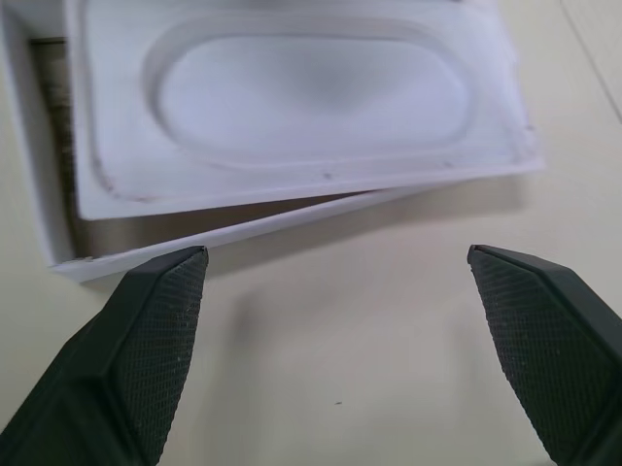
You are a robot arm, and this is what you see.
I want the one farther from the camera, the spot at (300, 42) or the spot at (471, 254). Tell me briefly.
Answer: The spot at (300, 42) is more distant.
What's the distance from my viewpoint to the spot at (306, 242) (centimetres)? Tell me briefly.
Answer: Maybe 14.5 cm.
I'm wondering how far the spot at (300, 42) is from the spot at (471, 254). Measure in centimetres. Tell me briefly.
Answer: Roughly 9.8 cm in a straight line.
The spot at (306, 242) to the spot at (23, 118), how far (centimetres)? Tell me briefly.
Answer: I get 9.8 cm.
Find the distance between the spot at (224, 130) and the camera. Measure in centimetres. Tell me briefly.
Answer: Maybe 12.4 cm.
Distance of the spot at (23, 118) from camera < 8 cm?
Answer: No
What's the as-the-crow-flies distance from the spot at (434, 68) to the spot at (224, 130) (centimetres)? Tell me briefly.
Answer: Around 9.3 cm.
